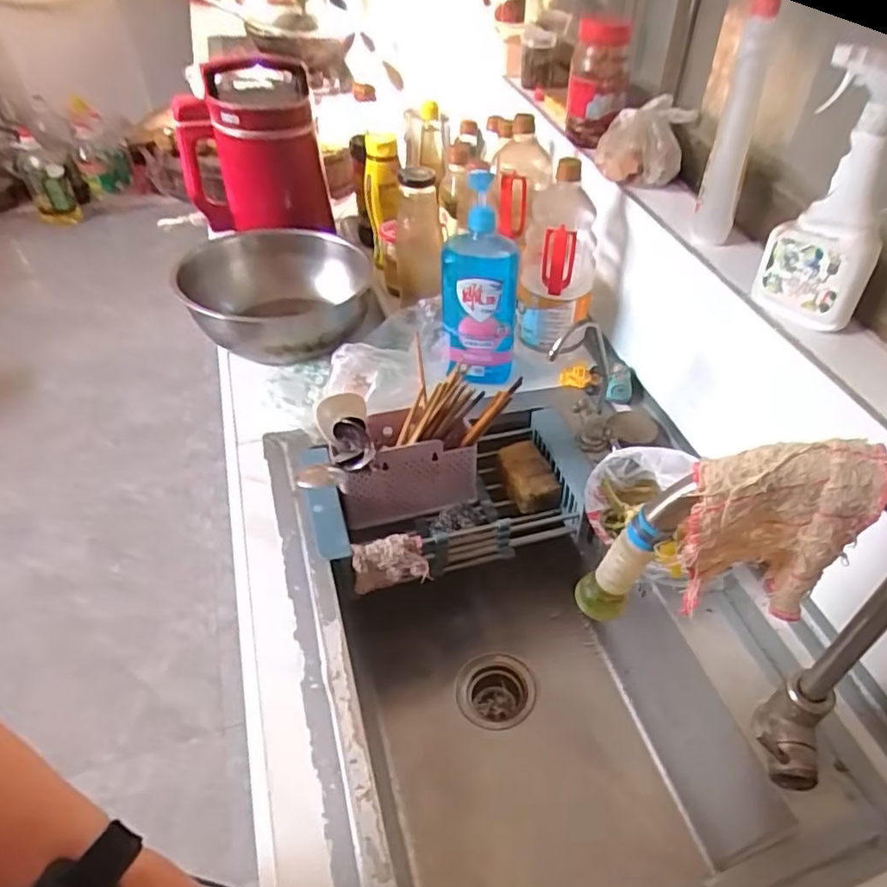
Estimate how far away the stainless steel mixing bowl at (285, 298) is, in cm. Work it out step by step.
Endpoints: (173, 287), (372, 287)
Actual size ≈ 32.8 cm
Apparent size = 372 - 173 = 199 px
Focal length ≈ 620 px
Depth = focal length × actual size / apparent size = 620 × 32.8 / 199 = 102.2 cm
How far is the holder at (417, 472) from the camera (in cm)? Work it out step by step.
Endpoints: (340, 486), (476, 485)
Actual size ≈ 18.9 cm
Apparent size = √((476 - 340)² + (486 - 485)²) = 136 px
Depth = focal length × actual size / apparent size = 620 × 18.9 / 136 = 86.2 cm
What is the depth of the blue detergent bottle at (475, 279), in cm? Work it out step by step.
Endpoints: (479, 169), (479, 387)
Actual size ≈ 31.2 cm
Apparent size = 387 - 169 = 218 px
Depth = focal length × actual size / apparent size = 620 × 31.2 / 218 = 88.7 cm
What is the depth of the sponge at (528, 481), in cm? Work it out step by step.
Endpoints: (516, 442), (541, 511)
Actual size ≈ 10.9 cm
Apparent size = √((541 - 516)² + (511 - 442)²) = 73 px
Depth = focal length × actual size / apparent size = 620 × 10.9 / 73 = 92.6 cm
